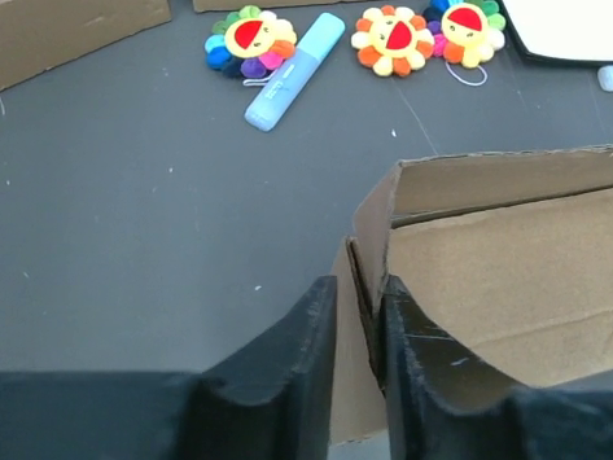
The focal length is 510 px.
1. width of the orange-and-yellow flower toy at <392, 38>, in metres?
approx. 0.068 m
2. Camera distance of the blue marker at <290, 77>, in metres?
approx. 0.384 m
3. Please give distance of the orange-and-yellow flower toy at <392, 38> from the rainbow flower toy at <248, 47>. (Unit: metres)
approx. 0.115 m
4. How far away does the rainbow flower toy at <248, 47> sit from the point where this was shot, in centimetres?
approx. 38.6 cm
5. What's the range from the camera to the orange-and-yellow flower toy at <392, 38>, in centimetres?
approx. 40.9 cm
